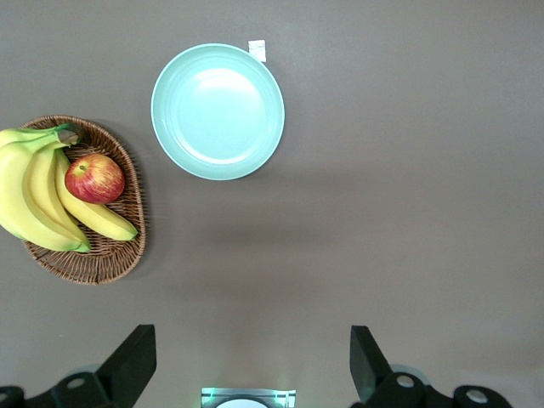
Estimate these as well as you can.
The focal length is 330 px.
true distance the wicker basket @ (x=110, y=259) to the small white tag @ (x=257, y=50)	0.423 metres
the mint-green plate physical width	0.198 metres
